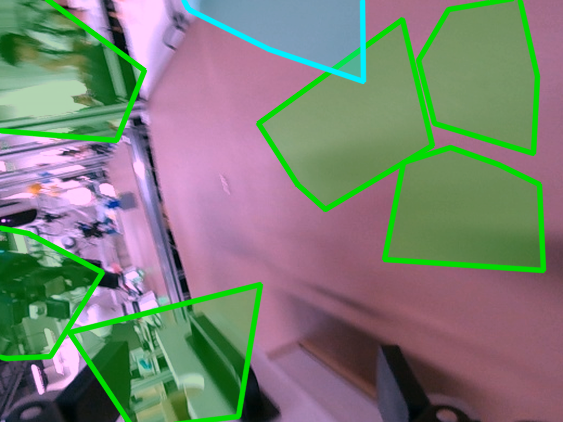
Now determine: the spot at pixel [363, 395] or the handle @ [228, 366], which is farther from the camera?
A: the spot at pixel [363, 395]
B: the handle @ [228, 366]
A
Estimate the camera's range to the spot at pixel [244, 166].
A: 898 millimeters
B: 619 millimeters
B
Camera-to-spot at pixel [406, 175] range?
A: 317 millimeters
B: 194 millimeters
A
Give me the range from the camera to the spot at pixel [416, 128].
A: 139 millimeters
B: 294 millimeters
B
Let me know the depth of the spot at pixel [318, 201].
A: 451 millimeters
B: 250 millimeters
A
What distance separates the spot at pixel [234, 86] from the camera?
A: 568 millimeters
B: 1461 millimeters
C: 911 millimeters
A
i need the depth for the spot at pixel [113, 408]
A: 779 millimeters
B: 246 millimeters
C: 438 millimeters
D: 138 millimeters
D
